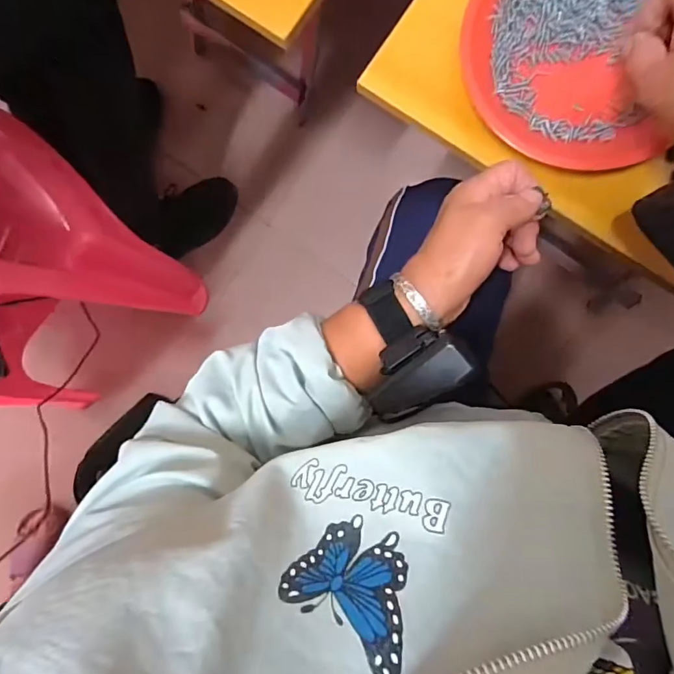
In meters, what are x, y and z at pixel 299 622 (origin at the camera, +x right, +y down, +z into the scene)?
(-0.012, 0.096, 0.150)

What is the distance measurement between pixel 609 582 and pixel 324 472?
0.390 feet

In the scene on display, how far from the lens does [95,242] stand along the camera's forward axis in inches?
26.30

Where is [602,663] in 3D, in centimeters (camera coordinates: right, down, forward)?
(9.7, 11.9, 16.2)

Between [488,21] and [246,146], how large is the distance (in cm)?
63.1

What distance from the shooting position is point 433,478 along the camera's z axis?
0.192m

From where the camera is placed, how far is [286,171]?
92.9 cm

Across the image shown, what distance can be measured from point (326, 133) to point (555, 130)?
621 millimetres

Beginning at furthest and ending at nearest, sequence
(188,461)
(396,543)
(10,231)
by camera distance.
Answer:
(10,231) > (188,461) > (396,543)

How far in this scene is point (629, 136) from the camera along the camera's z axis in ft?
1.182

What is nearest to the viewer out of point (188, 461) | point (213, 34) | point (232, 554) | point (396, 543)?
point (232, 554)

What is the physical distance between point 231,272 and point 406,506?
0.809 metres

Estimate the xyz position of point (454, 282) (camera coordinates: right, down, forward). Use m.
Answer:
(0.076, -0.034, 0.293)

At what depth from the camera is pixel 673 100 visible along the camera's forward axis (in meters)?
0.285

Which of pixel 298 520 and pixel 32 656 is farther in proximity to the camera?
pixel 298 520

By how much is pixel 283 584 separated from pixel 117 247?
0.666 m

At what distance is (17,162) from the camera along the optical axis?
0.643 meters

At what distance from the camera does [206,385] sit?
31.1 cm

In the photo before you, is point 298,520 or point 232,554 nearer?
point 232,554

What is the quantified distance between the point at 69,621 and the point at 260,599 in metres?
0.055

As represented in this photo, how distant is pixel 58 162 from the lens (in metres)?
0.664

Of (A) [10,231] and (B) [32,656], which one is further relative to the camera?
(A) [10,231]

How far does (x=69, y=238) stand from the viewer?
0.640m
